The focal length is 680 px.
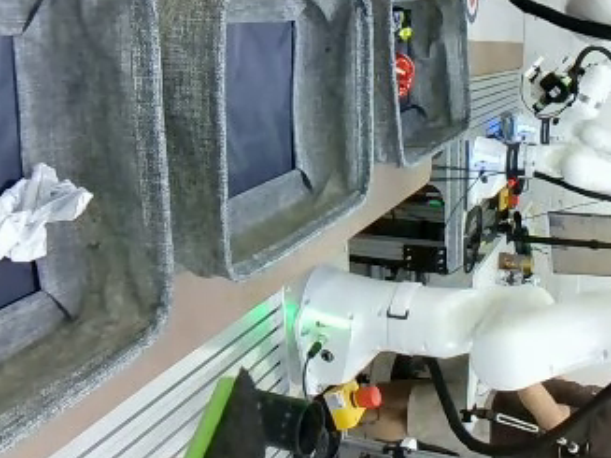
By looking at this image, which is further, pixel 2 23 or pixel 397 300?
pixel 397 300

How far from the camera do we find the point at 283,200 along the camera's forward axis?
2.263 feet

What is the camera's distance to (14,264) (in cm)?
39.4

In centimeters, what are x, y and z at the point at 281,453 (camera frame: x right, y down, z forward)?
(-4.6, 36.1, 105.8)

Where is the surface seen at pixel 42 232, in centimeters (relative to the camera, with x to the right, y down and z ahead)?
(-15.9, 0.3, 39.0)

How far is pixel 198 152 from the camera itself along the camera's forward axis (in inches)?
18.12

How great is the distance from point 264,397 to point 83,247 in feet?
1.920

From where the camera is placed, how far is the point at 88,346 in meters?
0.402

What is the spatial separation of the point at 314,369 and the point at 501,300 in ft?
1.052

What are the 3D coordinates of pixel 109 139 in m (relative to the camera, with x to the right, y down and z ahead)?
(-0.120, -0.053, 0.401)

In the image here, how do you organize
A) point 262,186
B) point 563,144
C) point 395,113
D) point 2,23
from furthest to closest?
point 563,144, point 395,113, point 262,186, point 2,23

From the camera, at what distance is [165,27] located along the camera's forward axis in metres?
0.447

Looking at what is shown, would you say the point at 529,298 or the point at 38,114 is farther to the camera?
the point at 529,298

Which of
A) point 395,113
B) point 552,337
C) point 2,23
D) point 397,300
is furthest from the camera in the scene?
point 397,300

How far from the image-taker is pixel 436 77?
3.251ft

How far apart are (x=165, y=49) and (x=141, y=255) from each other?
142mm

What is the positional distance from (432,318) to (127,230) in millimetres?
668

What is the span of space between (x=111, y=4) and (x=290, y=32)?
32.0 centimetres

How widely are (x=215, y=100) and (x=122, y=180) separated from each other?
8.4 cm

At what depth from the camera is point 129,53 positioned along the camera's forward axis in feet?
1.221

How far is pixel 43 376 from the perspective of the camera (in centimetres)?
36.7

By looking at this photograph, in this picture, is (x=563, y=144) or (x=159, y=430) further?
(x=563, y=144)

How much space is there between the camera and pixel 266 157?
0.657 metres
